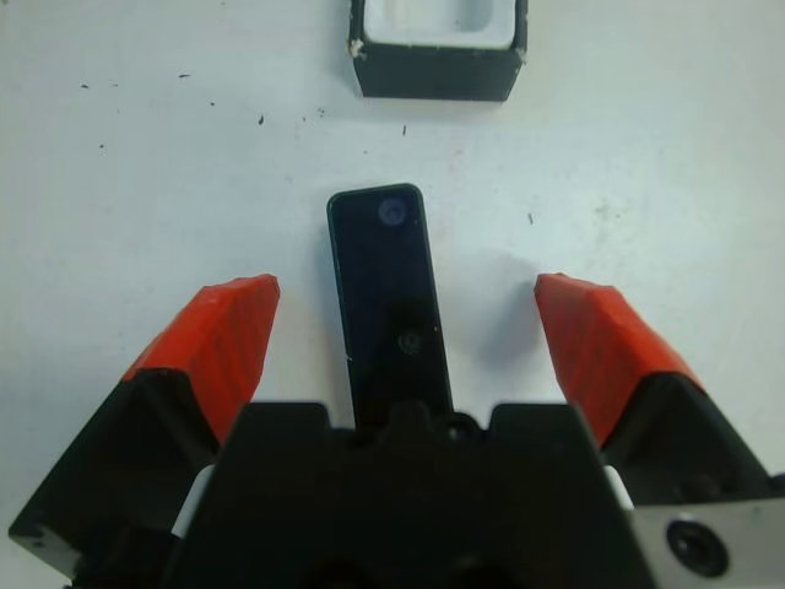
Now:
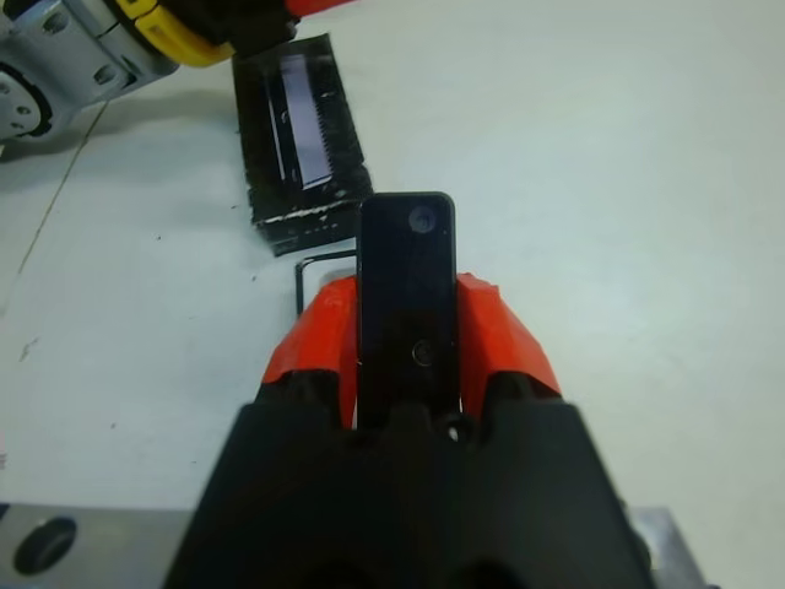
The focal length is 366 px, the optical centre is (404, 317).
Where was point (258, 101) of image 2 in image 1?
out of view
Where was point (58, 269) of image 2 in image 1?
out of view
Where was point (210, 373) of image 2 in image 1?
out of view
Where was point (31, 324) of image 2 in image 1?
out of view
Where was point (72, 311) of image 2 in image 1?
out of view
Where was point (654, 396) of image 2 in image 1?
[754, 36]
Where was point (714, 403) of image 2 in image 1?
out of view
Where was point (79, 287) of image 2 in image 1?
out of view
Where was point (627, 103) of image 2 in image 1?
out of view
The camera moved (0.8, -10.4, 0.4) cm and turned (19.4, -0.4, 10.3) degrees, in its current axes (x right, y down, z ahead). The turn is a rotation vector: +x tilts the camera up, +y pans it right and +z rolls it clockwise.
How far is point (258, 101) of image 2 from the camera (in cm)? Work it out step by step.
Same point in image 1: out of view, so can't triangulate
Estimated depth ≈ 17.8 cm
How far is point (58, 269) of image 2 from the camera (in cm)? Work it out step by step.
Same point in image 1: out of view, so can't triangulate
Estimated depth ≈ 18.0 cm
